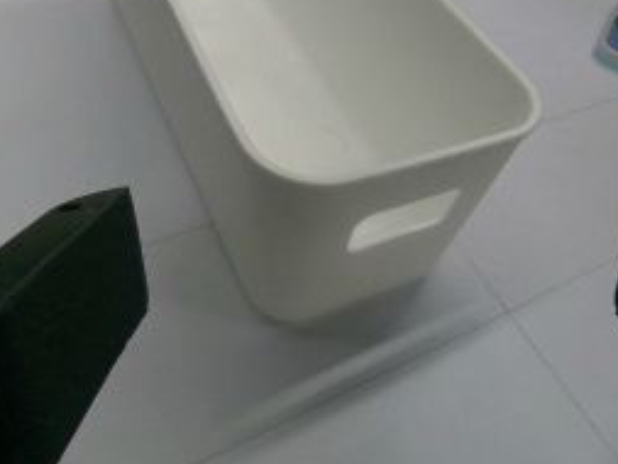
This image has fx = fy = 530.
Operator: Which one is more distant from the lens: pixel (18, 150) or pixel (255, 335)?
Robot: Pixel (18, 150).
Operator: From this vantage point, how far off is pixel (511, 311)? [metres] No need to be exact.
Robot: 0.23 m.
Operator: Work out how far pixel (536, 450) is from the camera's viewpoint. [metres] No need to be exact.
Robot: 0.19 m.
